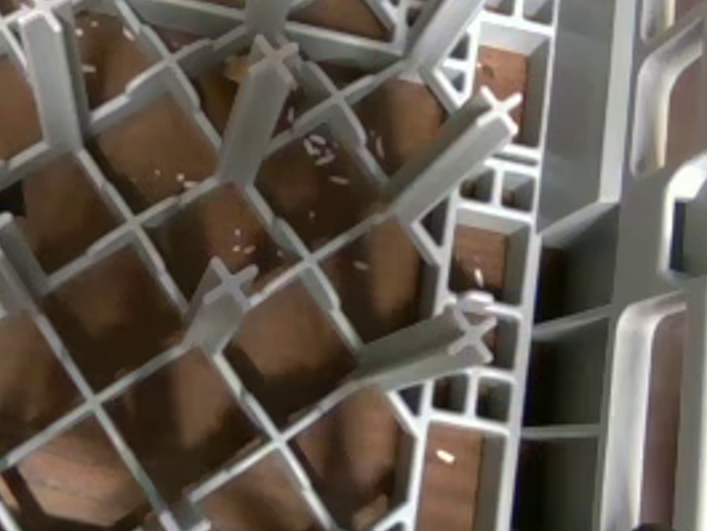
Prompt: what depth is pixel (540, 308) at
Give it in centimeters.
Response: 28.6 centimeters

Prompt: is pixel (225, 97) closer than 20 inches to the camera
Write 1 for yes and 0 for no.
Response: 1

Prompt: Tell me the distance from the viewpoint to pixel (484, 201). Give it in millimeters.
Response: 288 millimeters

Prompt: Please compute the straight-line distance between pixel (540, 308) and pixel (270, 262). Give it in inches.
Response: 3.4 inches

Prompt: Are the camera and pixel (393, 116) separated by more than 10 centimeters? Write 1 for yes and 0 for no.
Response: 1

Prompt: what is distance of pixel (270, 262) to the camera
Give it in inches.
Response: 10.8 inches

